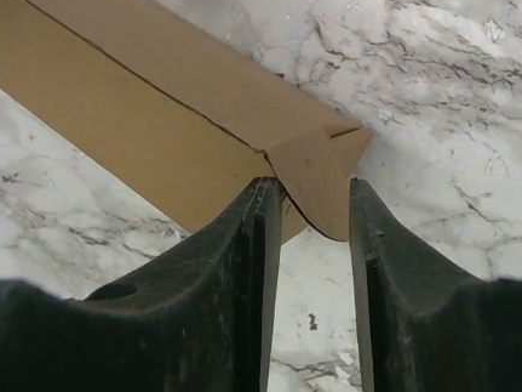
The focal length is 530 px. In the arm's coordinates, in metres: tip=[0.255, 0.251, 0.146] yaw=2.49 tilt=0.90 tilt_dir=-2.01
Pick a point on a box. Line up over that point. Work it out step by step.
Box: at (269, 132)
Going straight down, the gripper lands at: (388, 159)
Error right in the picture ≈ -0.021 m
Error up in the picture ≈ 0.016 m
Picture right, in the arm's axes = (cos(yaw), sin(yaw)) = (cos(2.49), sin(2.49)) = (-0.795, 0.606)
Picture up, in the arm's axes = (-sin(yaw), cos(yaw)) = (-0.606, -0.795)
Move = error right × picture right + error up × picture up = -0.021 × (-0.795, 0.606) + 0.016 × (-0.606, -0.795) = (0.007, -0.025) m
Target = tip + move = (0.255, 0.251) + (0.007, -0.025) = (0.262, 0.226) m
Length of the move = √(0.007² + (-0.025)²) = 0.026 m
Already lined up (within 0.02 m)? 0.026 ≥ 0.02, so no
